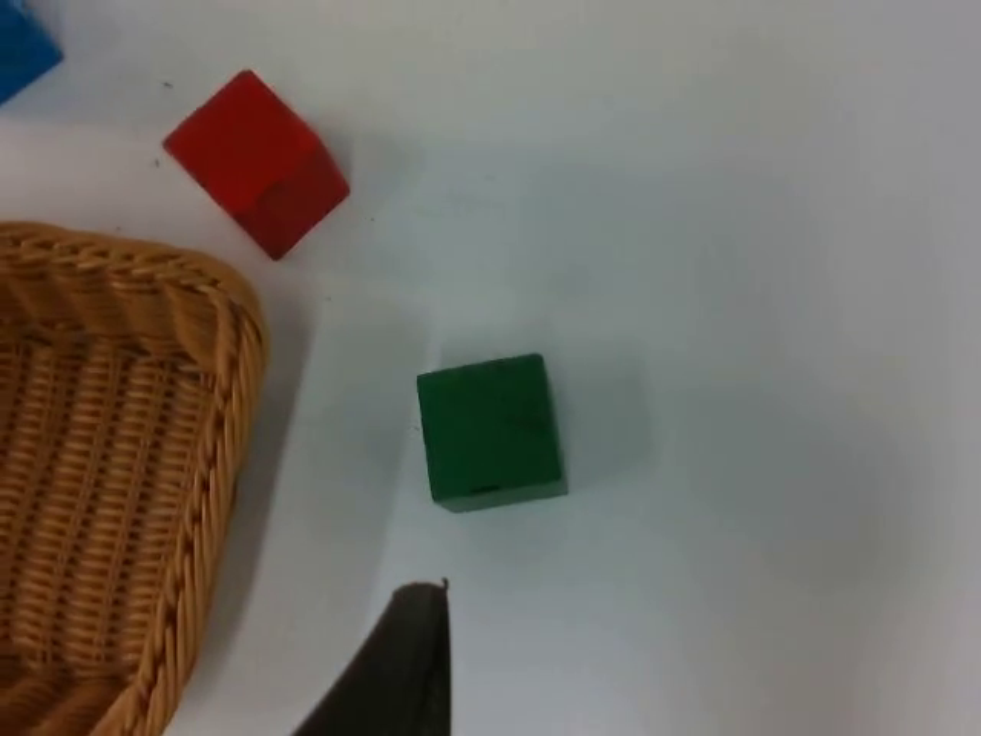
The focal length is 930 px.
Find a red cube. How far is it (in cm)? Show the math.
Position in the image: (256, 161)
Endpoints: (217, 204), (303, 121)
Apparent size = sqrt((303 - 217)**2 + (204 - 121)**2) = 120 px
Actual size ~ 4.8 cm
Distance = focal length * actual size / apparent size = 930 * 4.8 / 120 = 37.2 cm
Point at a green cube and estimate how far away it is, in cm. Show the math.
Position in the image: (491, 431)
Endpoints: (425, 444), (557, 422)
Apparent size = sqrt((557 - 425)**2 + (444 - 422)**2) = 134 px
Actual size ~ 4.9 cm
Distance = focal length * actual size / apparent size = 930 * 4.9 / 134 = 34.0 cm
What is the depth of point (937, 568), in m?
0.36
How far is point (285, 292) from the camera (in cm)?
41.8
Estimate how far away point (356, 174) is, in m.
0.43
